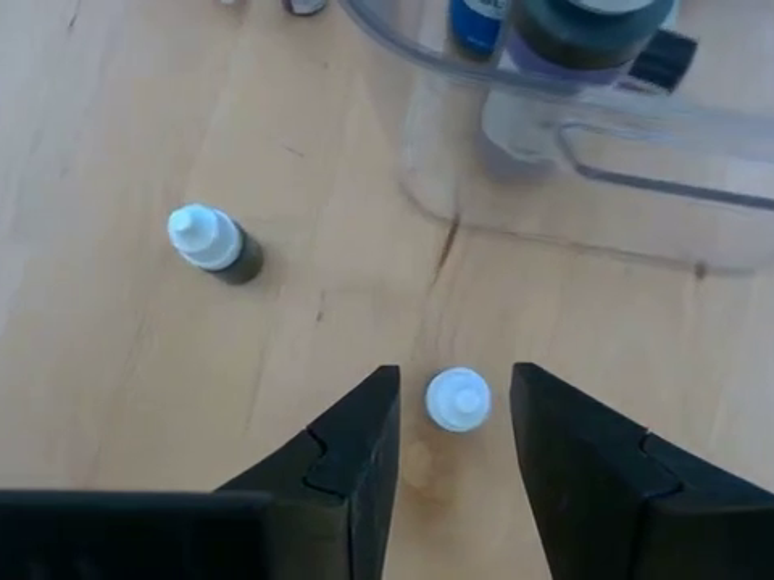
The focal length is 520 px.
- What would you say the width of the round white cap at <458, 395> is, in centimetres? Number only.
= 2.1
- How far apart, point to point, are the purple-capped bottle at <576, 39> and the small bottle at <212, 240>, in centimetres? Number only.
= 10.6
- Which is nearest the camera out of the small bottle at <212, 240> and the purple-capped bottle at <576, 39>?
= purple-capped bottle
